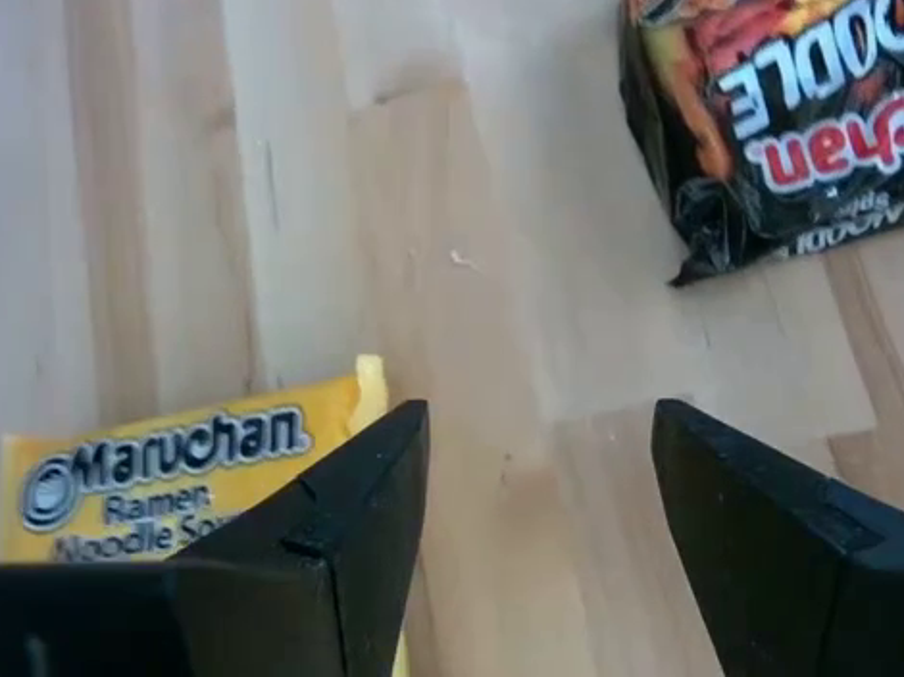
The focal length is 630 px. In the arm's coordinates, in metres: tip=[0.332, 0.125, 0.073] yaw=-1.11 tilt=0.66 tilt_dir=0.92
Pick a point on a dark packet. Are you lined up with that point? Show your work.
Dark packet: at (849, 108)
Where the gripper would land if lowered vertically: (622, 451)
Gap right in the image ≈ 0.063 m
Gap up in the image ≈ 0.082 m
Image right, in the arm's axes = (cos(yaw), sin(yaw)) = (cos(-1.11), sin(-1.11)) = (0.445, -0.896)
Image up, in the arm's axes = (-sin(yaw), cos(yaw)) = (0.896, 0.445)
Move = gap right × image right + gap up × image up = 0.063 × (0.445, -0.896) + 0.082 × (0.896, 0.445) = (0.102, -0.020) m
New position = tip + move = (0.332, 0.125) + (0.102, -0.020) = (0.434, 0.105) m
Length of the move = √(0.102² + (-0.020)²) = 0.104 m
Lined up (within 0.02 m)? 0.104 ≥ 0.02, so no
